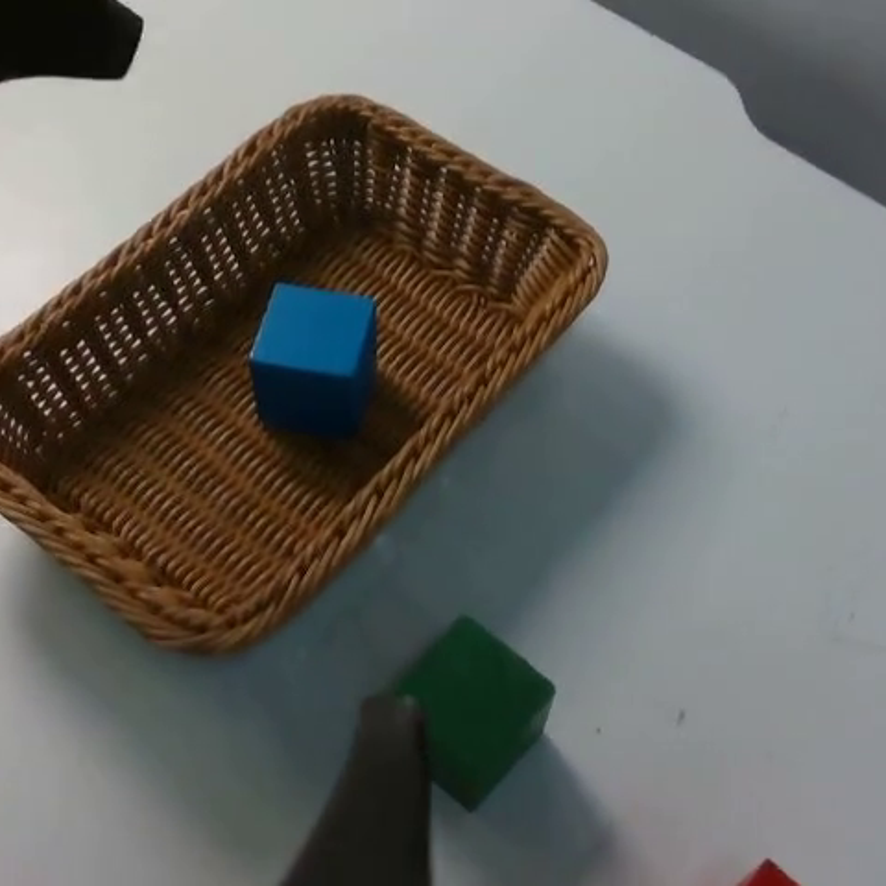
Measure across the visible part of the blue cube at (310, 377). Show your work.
Real span ≈ 7.1 cm
Endpoints: (301, 432), (325, 290)
Span in pixels = √((325 − 301)² + (432 − 290)²) = 144 px
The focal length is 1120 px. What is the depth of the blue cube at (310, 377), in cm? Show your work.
Distance = focal length × real span / span in pixels = 1120 × 7.1 / 144 = 55.2 cm
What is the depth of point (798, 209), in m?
0.663
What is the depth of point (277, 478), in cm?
55.6
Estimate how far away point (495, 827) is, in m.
0.472
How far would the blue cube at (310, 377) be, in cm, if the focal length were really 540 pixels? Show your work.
Distance = focal length × real span / span in pixels = 540 × 7.1 / 144 = 26.6 cm
